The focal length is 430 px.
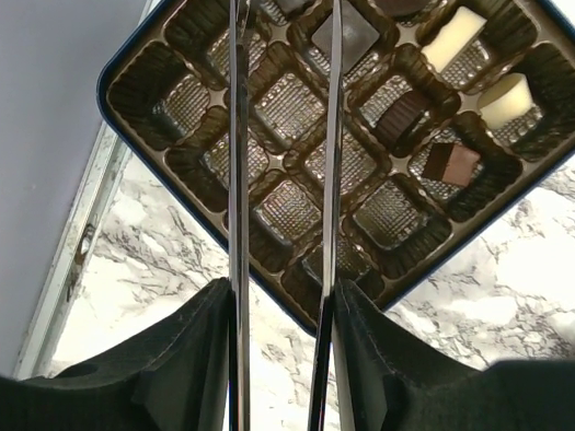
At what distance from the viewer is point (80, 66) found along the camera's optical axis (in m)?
0.268

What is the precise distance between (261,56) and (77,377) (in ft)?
0.638

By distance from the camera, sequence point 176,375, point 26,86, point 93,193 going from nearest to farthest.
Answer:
1. point 176,375
2. point 26,86
3. point 93,193

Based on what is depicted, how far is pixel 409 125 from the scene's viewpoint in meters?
0.225

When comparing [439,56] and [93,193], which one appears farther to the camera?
[93,193]

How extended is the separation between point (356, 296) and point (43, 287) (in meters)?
0.282

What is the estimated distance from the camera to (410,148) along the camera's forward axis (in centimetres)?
21.5

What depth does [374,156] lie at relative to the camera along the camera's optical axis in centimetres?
25.0

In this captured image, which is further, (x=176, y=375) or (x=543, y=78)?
(x=543, y=78)

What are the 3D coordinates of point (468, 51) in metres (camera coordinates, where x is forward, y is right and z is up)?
(0.235, 0.099, 0.090)

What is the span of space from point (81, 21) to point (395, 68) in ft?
0.596

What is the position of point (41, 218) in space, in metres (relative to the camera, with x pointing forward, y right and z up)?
(0.296, -0.168, -0.002)

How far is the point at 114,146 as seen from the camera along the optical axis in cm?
28.7

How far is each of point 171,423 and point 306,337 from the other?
0.206 metres

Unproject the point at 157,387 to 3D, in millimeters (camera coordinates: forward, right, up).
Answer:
(71, -22, -29)

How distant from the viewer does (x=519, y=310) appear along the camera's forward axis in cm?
25.5

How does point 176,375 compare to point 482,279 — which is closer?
point 176,375

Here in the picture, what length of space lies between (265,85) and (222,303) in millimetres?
156

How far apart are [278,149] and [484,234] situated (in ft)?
0.438

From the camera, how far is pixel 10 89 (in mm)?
230

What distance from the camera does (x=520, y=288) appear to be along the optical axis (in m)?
0.254

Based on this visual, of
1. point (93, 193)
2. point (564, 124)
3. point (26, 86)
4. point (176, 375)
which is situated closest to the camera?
point (176, 375)

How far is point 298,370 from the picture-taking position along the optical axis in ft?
0.921
